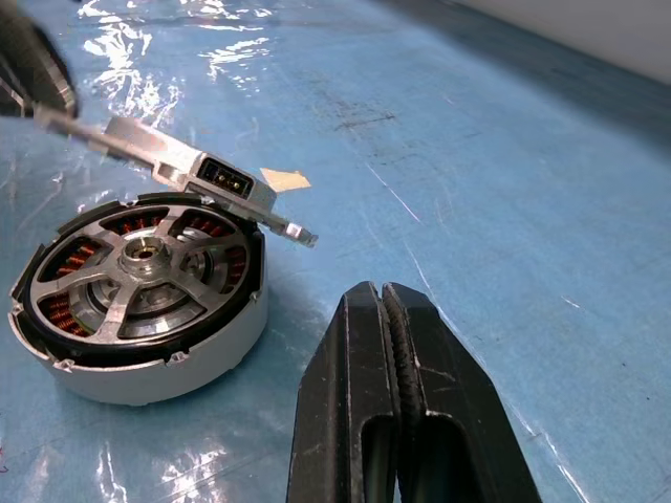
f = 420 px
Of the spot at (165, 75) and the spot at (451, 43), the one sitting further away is the spot at (451, 43).
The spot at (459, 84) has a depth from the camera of 0.399 m.
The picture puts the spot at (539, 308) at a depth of 0.208 m.
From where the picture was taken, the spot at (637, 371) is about 0.187 m away.
